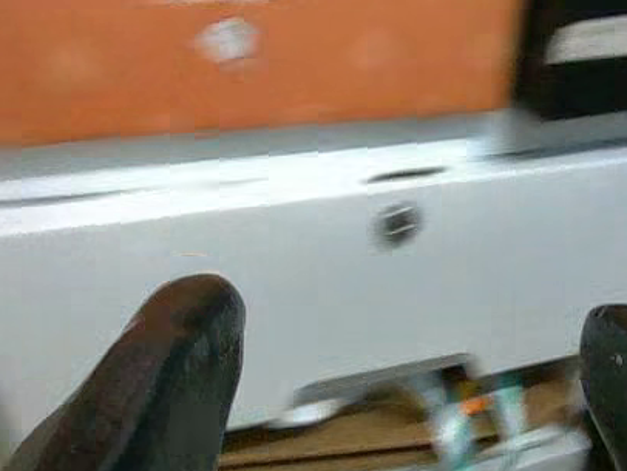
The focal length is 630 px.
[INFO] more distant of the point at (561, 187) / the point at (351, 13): the point at (561, 187)
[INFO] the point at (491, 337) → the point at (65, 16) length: 30.3 cm
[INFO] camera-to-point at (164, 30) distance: 27.6 cm
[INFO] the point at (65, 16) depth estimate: 26.4 cm
